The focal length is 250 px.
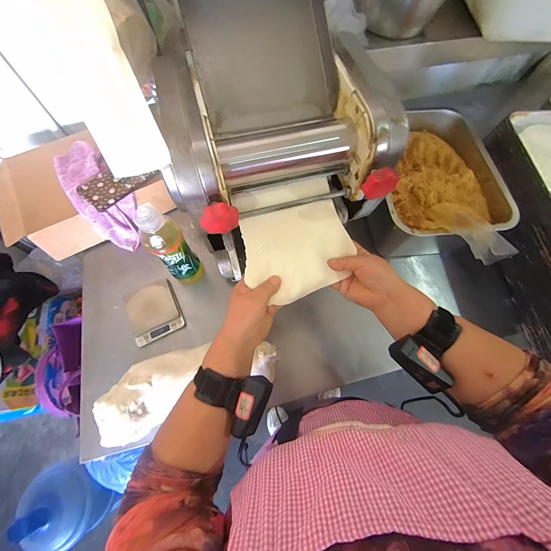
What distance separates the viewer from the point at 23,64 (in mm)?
556

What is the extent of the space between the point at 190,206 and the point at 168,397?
1.133 ft

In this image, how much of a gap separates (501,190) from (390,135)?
0.41 metres

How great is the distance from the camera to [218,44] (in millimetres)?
341

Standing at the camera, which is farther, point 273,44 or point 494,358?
point 273,44

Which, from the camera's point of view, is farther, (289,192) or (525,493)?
(289,192)

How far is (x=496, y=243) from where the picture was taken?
0.44 meters

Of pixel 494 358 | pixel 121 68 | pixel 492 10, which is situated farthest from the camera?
pixel 492 10

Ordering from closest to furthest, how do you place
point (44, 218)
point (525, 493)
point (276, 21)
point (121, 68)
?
point (525, 493) → point (121, 68) → point (276, 21) → point (44, 218)

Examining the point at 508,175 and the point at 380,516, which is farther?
the point at 508,175

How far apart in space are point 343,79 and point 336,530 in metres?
0.45

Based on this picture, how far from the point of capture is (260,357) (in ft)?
1.53

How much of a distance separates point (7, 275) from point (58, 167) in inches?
17.90

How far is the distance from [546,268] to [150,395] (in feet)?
2.65

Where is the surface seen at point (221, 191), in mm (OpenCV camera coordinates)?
(-64, -98, 292)

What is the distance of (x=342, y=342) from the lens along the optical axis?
82.9 centimetres

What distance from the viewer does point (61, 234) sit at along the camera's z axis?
57.6 cm

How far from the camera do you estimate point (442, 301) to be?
0.61m

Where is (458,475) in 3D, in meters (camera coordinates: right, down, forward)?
(0.149, 0.163, 0.205)

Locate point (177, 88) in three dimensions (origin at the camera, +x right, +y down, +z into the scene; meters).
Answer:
(-0.116, -0.222, 0.298)

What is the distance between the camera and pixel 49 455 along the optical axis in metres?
1.06

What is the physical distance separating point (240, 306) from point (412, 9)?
585 mm

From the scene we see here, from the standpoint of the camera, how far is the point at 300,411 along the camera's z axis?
3.766ft
